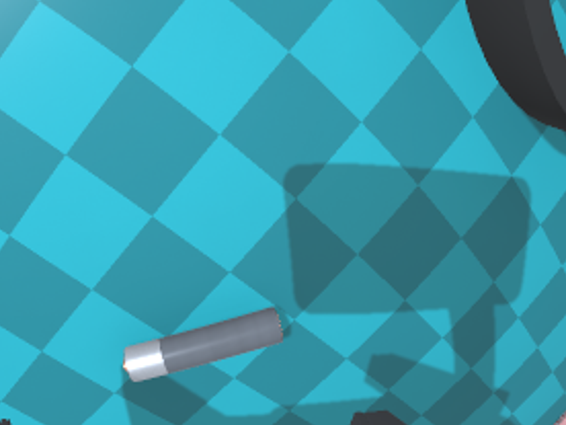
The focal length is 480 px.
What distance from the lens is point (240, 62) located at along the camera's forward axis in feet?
0.36

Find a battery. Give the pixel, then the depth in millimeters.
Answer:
[204,345], 125 millimeters

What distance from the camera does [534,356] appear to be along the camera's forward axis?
7.34 inches

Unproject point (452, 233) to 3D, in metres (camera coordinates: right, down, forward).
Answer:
(0.054, 0.006, 0.147)

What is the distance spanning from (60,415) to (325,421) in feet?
0.30

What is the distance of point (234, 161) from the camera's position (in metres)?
0.12

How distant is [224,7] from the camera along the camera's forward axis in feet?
0.35

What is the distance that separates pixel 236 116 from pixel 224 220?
0.03 meters

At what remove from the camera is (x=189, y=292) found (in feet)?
0.42

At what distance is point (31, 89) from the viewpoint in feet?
0.32

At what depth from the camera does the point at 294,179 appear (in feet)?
0.41

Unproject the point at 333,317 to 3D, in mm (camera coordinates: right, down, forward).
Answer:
(16, 31, 145)

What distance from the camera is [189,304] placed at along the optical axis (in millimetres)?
130
